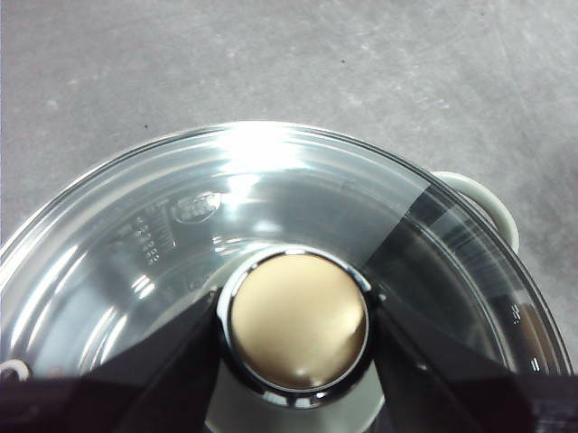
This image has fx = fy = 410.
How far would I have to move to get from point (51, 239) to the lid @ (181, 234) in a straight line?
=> 56 mm.
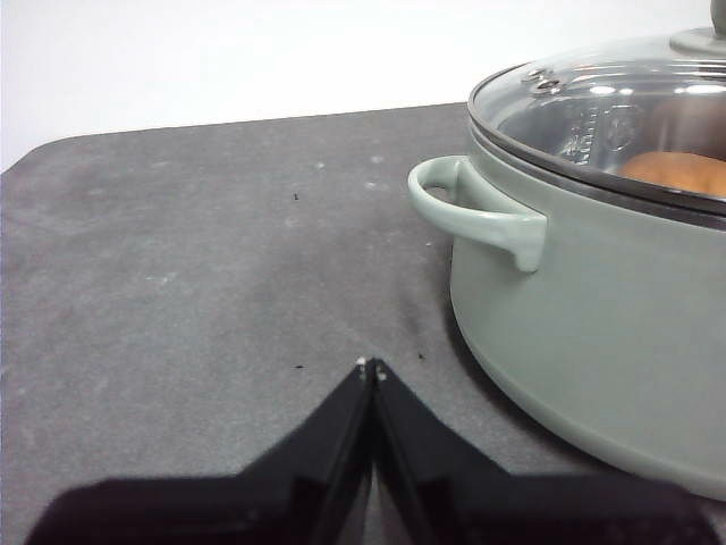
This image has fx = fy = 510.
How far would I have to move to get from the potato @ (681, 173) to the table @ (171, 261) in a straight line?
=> 361 mm.
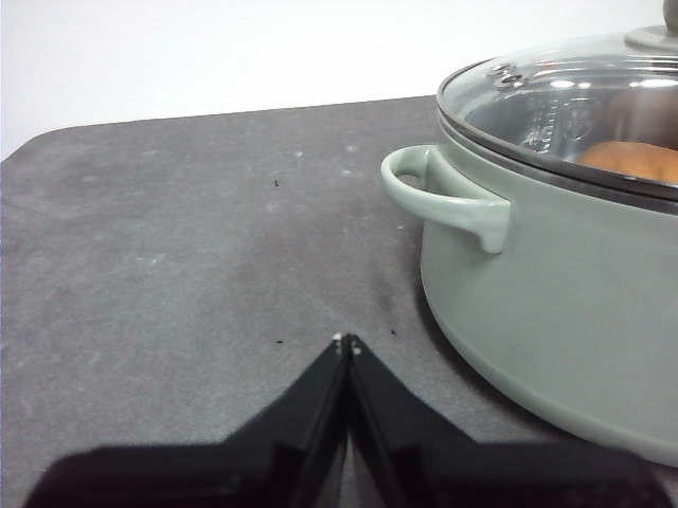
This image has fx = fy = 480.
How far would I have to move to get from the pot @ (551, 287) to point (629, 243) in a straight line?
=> 35 mm.
